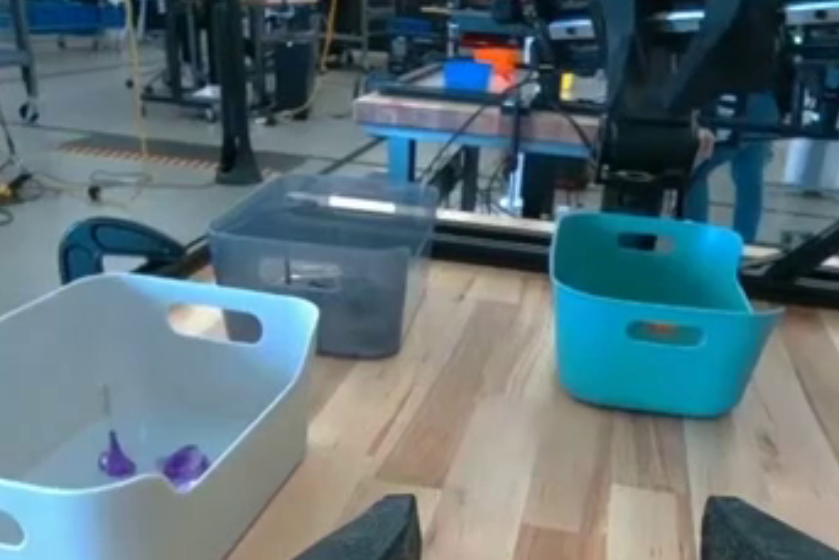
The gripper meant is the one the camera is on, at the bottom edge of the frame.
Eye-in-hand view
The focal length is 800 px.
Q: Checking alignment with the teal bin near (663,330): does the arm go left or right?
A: Right
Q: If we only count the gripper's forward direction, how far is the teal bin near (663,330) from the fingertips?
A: 38.0 centimetres
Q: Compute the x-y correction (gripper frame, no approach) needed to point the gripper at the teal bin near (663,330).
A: 9.2 centimetres right and 7.2 centimetres down
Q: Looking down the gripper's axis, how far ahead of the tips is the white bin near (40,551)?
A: 14.8 centimetres
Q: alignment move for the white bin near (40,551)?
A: 17.2 centimetres left and 9.1 centimetres down
